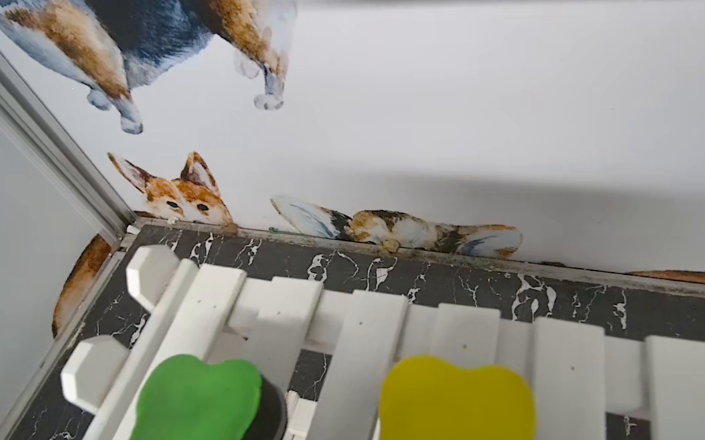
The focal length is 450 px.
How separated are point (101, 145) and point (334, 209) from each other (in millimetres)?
306

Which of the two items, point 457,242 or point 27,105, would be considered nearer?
point 457,242

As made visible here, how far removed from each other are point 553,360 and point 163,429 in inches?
4.47

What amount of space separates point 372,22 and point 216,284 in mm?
262

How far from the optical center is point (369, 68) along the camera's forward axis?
39.8 cm

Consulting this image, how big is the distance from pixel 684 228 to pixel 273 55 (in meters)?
0.404

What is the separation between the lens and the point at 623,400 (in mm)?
121

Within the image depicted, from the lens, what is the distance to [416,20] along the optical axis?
0.356m

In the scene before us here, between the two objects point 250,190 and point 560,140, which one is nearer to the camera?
point 560,140

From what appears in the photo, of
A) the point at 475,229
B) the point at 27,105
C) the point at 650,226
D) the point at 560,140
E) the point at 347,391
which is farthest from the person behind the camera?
the point at 27,105

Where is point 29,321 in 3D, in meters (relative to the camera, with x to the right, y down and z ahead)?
(-0.419, 0.127, 0.594)

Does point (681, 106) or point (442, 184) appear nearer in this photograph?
point (681, 106)

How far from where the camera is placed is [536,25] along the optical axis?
33.1 cm

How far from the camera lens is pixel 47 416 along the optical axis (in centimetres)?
48.6

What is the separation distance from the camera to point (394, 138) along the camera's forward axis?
44.2cm

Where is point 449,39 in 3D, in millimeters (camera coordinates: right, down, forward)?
(75, -126, 358)

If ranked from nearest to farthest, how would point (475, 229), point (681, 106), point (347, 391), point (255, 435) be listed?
point (255, 435) → point (347, 391) → point (681, 106) → point (475, 229)

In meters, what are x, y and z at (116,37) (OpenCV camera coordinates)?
(-0.222, -0.157, 0.460)

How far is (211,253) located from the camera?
22.99 inches

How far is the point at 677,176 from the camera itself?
0.373 metres

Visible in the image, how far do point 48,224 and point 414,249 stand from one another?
0.484 meters

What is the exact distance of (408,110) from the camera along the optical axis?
16.28 inches

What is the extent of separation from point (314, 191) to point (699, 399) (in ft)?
1.466
